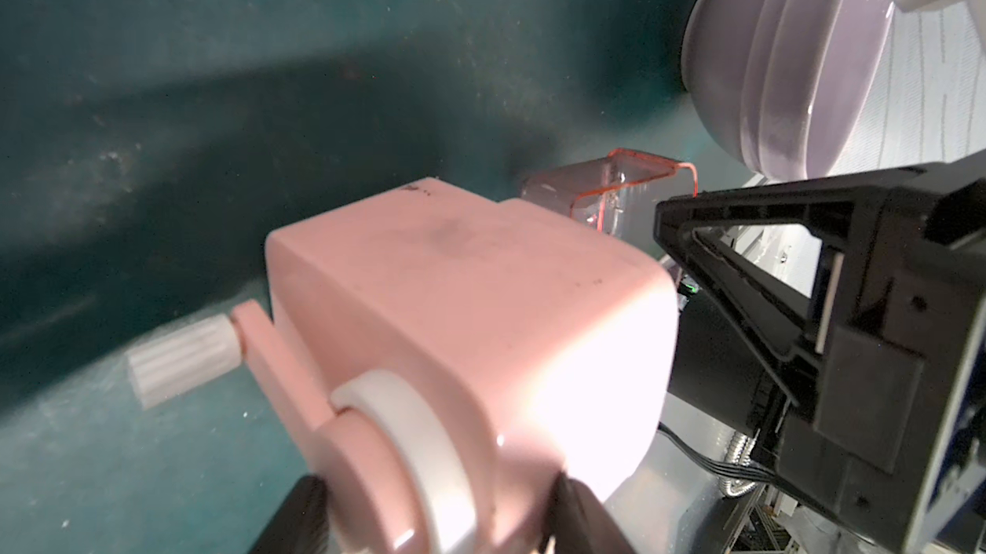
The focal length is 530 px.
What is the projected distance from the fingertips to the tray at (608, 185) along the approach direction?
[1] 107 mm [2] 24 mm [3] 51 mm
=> 1
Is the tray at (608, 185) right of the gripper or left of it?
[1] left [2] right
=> 2
